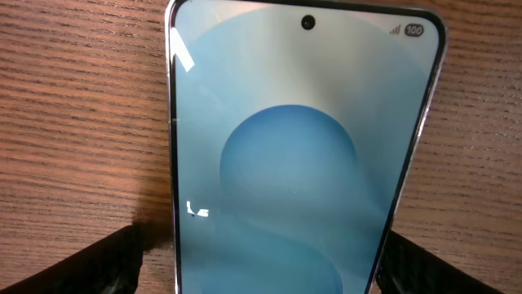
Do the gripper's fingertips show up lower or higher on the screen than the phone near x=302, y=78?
lower
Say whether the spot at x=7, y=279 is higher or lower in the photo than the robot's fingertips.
lower
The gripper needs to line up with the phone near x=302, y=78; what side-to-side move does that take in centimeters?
1.2 right
